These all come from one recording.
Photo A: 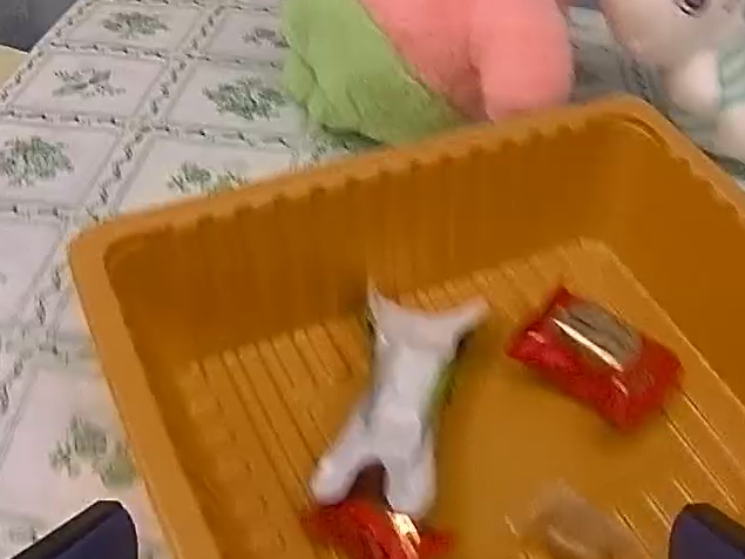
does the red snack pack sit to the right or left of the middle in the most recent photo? right
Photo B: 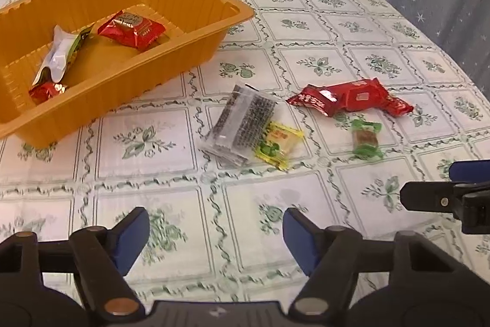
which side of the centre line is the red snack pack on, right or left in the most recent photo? left
